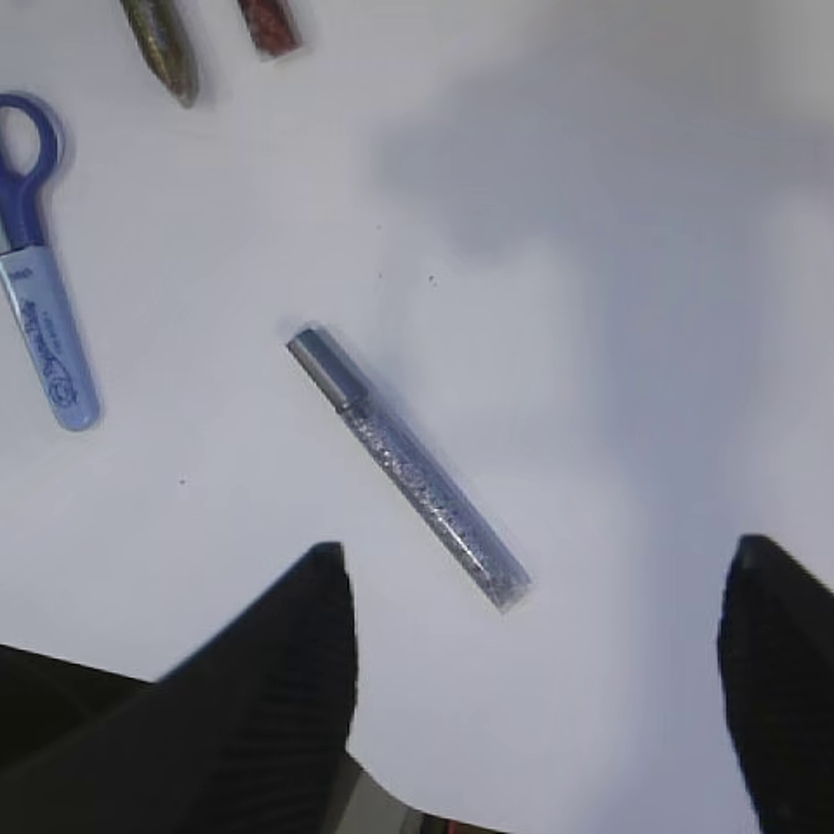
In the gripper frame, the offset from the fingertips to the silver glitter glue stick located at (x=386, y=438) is 5.2 cm left, 7.6 cm down and 18.2 cm forward.
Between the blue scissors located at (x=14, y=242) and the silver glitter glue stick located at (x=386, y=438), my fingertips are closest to the silver glitter glue stick.
